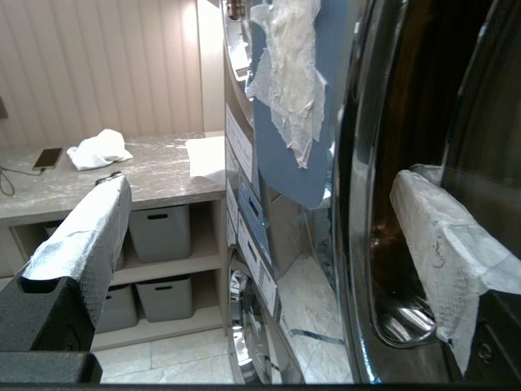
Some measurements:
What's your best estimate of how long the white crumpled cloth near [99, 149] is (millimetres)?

212 millimetres

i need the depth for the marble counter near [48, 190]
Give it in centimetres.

124.8 centimetres

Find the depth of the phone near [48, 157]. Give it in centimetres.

143.9 centimetres

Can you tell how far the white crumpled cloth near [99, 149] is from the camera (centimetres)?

137.4 centimetres

